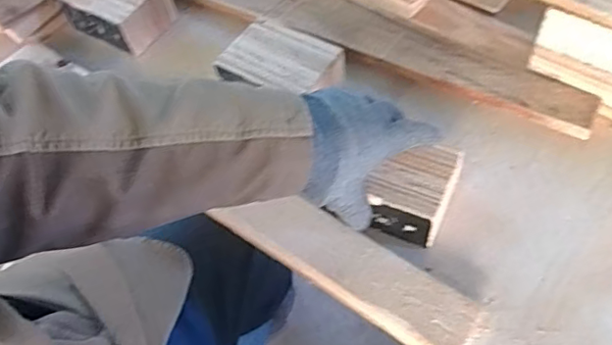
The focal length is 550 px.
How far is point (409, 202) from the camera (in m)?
0.506
